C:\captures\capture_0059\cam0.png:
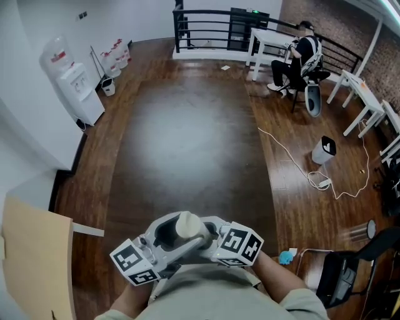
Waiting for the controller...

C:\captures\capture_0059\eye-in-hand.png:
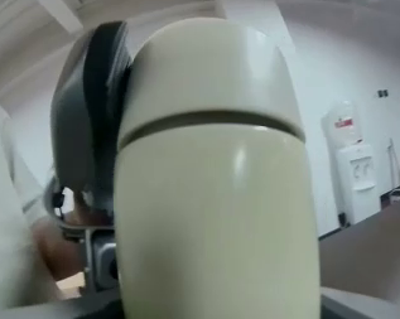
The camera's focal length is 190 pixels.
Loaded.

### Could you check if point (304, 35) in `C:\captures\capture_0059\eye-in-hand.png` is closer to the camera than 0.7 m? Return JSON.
{"value": false}

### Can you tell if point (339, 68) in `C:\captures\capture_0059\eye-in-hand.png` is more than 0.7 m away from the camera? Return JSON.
{"value": true}

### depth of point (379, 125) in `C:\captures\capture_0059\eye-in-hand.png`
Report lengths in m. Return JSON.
{"value_m": 1.64}

